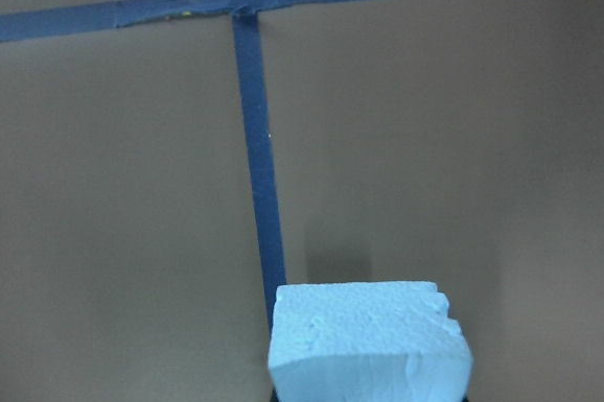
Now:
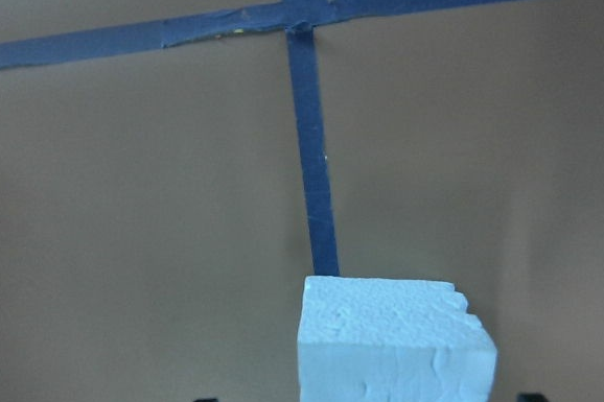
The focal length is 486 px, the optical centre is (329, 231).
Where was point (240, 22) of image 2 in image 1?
[188, 5]
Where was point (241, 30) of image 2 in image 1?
[189, 13]
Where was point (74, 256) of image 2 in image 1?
[30, 226]
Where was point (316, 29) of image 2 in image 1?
[259, 14]
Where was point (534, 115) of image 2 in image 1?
[465, 100]
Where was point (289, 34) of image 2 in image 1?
[234, 18]
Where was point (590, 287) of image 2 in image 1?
[519, 265]
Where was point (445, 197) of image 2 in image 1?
[382, 176]
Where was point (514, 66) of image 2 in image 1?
[446, 52]
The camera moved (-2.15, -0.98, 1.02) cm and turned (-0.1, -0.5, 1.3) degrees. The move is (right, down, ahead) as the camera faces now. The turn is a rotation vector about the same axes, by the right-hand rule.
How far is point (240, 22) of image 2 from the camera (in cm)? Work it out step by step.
Same point in image 1: (188, 5)
Lens distortion: small
Without the rotation = (188, 5) rotated by (0.1, 0.5, -1.3) degrees = (187, 8)
Parallax in x = 187 − 240 = -53 px
Pixels from centre = 187 − 329 = -142 px
Depth = (focal length × move right − pixels from centre × move ahead) ÷ parallax = (486 × (-2.15) − (-142) × 1.02) ÷ (-53) = (-1044.9 − (-144.84)) ÷ (-53) = -900.06 ÷ (-53) = 17.0 cm
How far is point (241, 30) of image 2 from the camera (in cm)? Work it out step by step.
Same point in image 1: (189, 13)
Lens distortion: small
Without the rotation = (189, 13) rotated by (0.1, 0.5, -1.3) degrees = (189, 16)
Parallax in x = 189 − 241 = -52 px
Pixels from centre = 189 − 329 = -140 px
Depth = (focal length × move right − pixels from centre × move ahead) ÷ parallax = (486 × (-2.15) − (-140) × 1.02) ÷ (-52) = (-1044.9 − (-142.8)) ÷ (-52) = -902.1 ÷ (-52) = 17.3 cm
